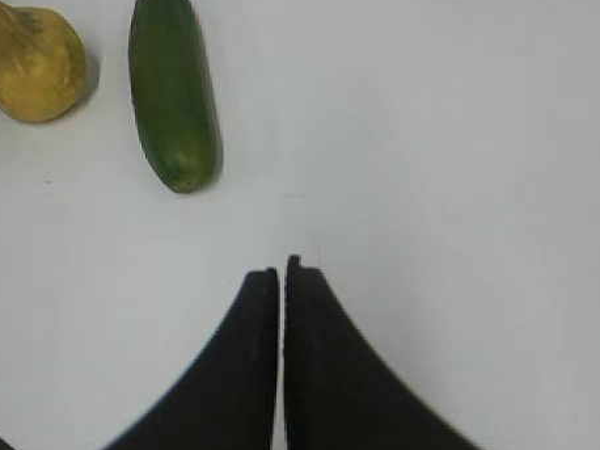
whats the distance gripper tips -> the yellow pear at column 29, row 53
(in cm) It's 31.5 centimetres.
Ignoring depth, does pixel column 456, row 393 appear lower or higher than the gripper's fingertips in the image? In the image, pixel column 456, row 393 appears lower than the gripper's fingertips.
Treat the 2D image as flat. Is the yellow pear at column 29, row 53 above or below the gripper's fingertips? The yellow pear at column 29, row 53 appears above the gripper's fingertips in the 2D image.
